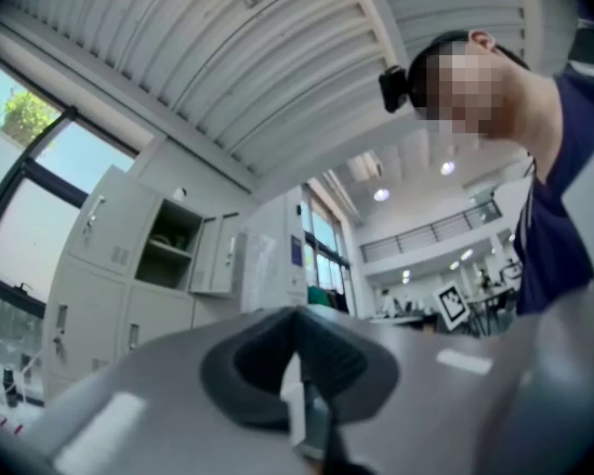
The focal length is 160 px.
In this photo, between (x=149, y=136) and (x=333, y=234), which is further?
(x=333, y=234)

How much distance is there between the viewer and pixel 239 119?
4.257 ft

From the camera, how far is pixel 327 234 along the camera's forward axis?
191.43 inches

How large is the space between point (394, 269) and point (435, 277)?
1.918 meters

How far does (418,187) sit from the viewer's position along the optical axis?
5540 millimetres

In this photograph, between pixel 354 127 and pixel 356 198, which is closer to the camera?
pixel 354 127

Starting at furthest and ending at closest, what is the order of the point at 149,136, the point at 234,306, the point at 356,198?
the point at 356,198 > the point at 149,136 > the point at 234,306

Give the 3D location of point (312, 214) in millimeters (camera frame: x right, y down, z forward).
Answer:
(394, -587, 4181)

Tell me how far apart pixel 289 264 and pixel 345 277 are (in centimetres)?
343.1

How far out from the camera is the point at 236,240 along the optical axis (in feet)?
2.498

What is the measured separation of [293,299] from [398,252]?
212.68 inches

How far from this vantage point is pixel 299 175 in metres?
1.699

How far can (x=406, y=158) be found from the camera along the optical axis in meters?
4.635

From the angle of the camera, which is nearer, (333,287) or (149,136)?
(149,136)

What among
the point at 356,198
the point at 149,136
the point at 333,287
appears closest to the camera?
the point at 149,136

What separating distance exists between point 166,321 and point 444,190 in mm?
8025

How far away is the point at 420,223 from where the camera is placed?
5383mm

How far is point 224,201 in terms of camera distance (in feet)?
5.245

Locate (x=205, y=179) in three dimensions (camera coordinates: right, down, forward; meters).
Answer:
(-0.926, -0.581, 1.448)

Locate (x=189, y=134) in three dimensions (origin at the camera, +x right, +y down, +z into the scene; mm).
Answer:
(-1045, -991, 1239)

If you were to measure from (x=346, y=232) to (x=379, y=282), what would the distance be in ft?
8.838

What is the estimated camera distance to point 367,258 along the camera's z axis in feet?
21.178

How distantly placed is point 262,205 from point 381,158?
465.1 centimetres
